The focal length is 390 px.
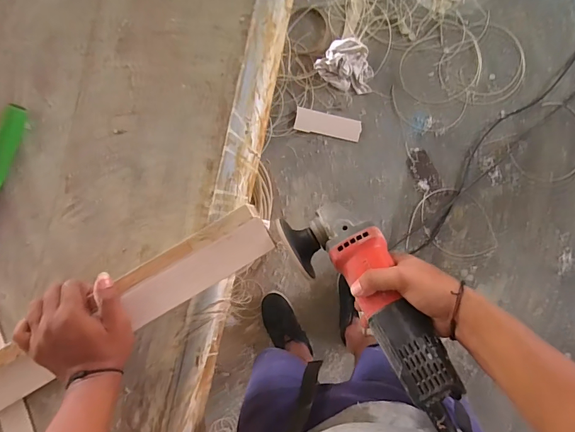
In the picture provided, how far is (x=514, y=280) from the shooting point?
3.873 feet

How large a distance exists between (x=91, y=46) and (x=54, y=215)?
222mm

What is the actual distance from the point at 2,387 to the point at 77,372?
0.126 meters

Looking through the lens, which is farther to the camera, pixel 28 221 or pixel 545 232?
pixel 545 232

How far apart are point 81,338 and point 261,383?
0.349m

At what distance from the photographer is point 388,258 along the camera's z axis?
42.6 centimetres

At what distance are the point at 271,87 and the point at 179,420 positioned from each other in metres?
0.511

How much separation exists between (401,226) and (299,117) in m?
0.502

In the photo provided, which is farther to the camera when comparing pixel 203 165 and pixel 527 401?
pixel 203 165

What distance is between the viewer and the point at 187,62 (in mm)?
506

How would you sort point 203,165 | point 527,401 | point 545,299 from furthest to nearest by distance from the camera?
point 545,299
point 203,165
point 527,401

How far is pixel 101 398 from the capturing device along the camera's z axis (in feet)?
1.322

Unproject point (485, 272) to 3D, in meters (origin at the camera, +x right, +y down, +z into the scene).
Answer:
(0.643, 0.182, 1.196)

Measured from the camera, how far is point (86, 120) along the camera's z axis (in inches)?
20.65

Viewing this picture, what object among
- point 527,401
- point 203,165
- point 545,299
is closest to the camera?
point 527,401

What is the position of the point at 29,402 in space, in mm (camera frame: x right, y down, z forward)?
(-312, 227, 508)

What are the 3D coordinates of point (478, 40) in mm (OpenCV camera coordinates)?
(649, -596, 1250)

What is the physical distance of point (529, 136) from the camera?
121.3 cm

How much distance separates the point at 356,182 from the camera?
1.276 meters

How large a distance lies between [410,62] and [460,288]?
1109 mm

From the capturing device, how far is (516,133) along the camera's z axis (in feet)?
3.976

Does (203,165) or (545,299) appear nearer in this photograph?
(203,165)

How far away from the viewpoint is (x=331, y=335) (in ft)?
4.135
